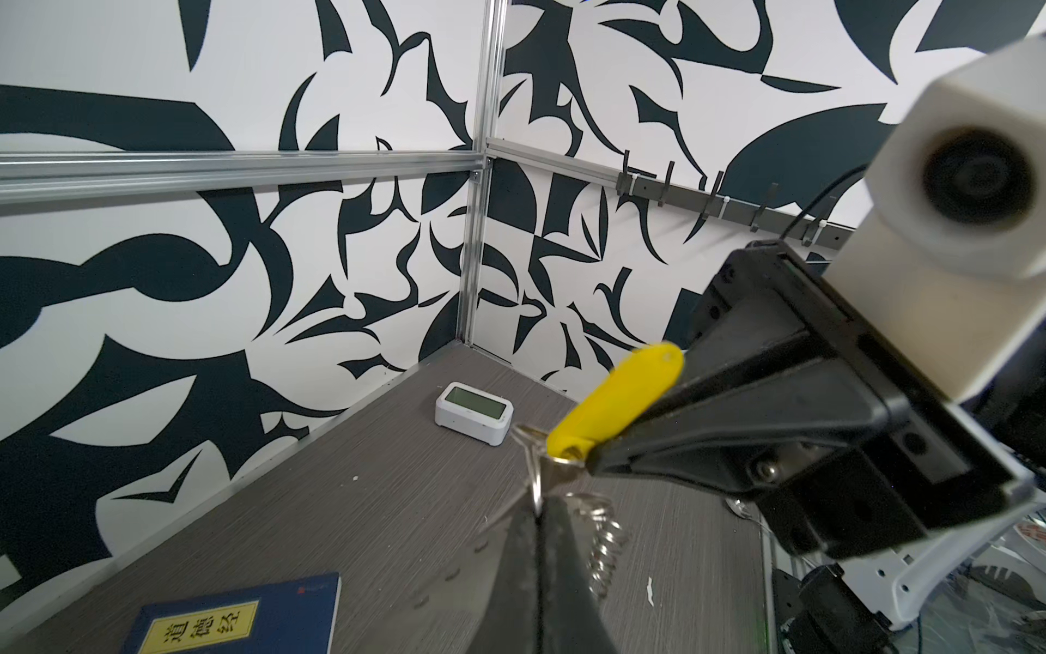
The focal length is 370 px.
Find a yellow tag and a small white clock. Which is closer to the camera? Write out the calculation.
Yellow tag: at (216, 625), depth: about 38.0 cm
Small white clock: at (474, 412), depth: about 66.9 cm
Comparison: 38.0 < 66.9
Closer to the camera: yellow tag
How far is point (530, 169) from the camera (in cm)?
77.2
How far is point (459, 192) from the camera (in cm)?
79.6
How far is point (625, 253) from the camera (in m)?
0.735
